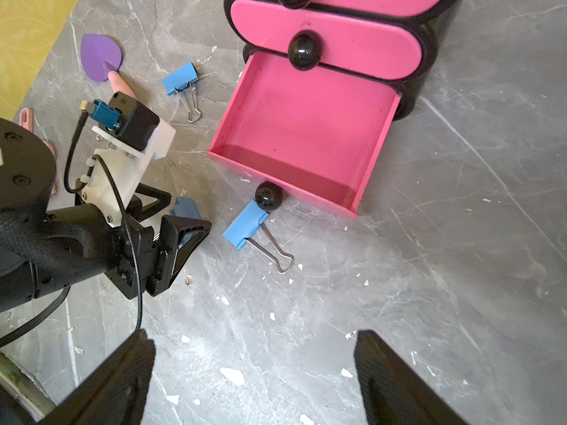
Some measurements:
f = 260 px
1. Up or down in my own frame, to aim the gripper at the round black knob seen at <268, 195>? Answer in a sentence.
In gripper coordinates, pointing straight at the round black knob seen at <268, 195> requires the gripper to move down.
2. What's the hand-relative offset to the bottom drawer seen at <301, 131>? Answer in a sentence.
The hand-frame displacement from the fingertips to the bottom drawer seen at <301, 131> is 5.9cm to the right, 1.5cm up and 24.1cm forward.
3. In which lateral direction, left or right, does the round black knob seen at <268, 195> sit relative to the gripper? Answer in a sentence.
To bring the tool in line with the round black knob seen at <268, 195>, nudge it right.
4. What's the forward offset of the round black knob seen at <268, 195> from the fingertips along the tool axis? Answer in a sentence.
Ignoring sideways offset, the round black knob seen at <268, 195> is ahead of the fingertips along the approach axis by 18.0cm.
